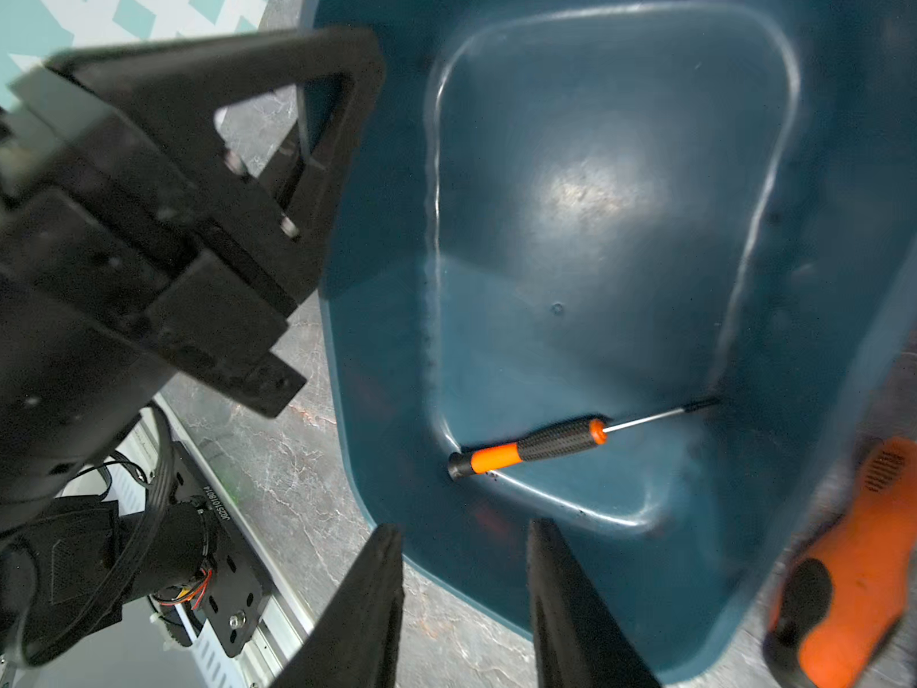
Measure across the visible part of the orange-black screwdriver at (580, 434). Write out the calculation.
Actual span ≈ 13.7 cm
Edge pixels: (448, 467), (711, 402)
Apparent span = √((711 − 448)² + (467 − 402)²) = 271 px
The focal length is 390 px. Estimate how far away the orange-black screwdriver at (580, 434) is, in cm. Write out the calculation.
Distance from the camera = focal length × actual span ÷ apparent span = 390 × 13.7 ÷ 271 = 19.7 cm
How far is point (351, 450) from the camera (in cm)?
19.1
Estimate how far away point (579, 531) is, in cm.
19.9
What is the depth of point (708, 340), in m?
0.158
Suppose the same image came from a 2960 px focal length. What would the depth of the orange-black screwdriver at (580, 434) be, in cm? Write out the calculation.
Distance from the camera = focal length × actual span ÷ apparent span = 2960 × 13.7 ÷ 271 = 149.6 cm
